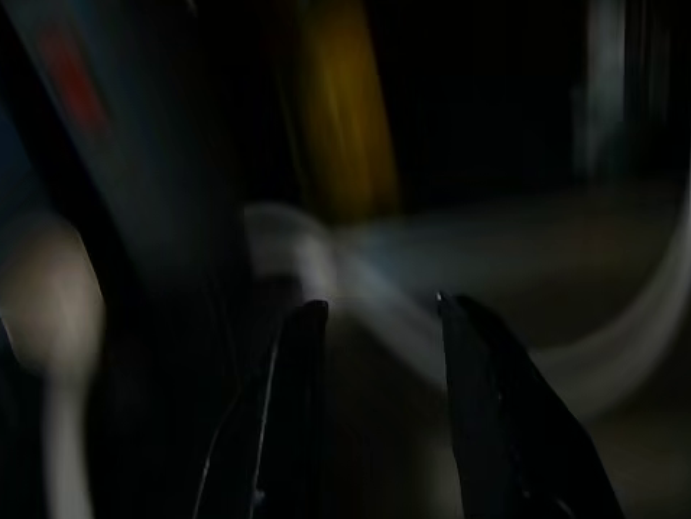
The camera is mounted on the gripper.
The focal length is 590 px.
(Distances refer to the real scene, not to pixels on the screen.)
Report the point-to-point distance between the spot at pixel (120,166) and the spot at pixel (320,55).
166 mm

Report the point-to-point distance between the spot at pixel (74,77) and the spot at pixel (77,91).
10 mm

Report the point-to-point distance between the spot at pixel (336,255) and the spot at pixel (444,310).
346 mm

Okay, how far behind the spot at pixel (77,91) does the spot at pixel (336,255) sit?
65 mm

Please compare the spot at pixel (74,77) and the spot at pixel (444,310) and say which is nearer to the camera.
the spot at pixel (444,310)

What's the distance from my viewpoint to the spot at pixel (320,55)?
422 mm

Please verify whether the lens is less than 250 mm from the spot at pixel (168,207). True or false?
false

